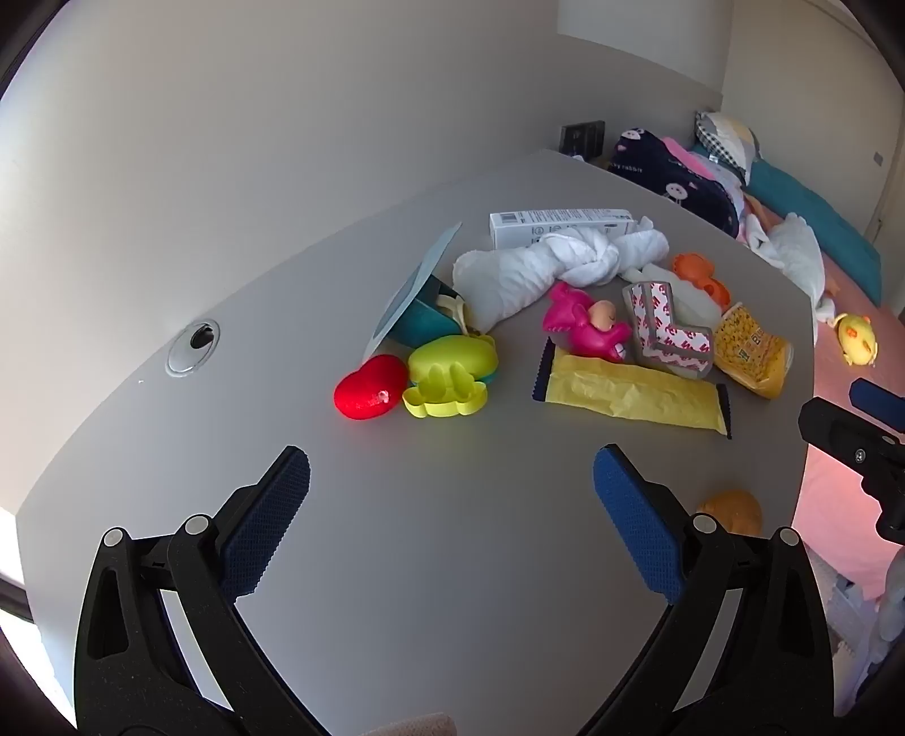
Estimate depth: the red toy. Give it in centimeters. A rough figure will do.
It's 18 centimetres away.
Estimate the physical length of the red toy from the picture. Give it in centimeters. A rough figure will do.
Approximately 5 centimetres.
